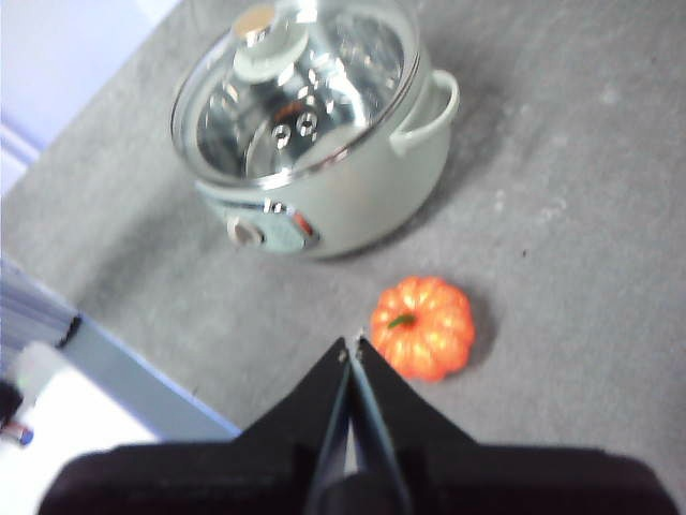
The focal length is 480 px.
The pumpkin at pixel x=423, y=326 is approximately 80 mm in width.
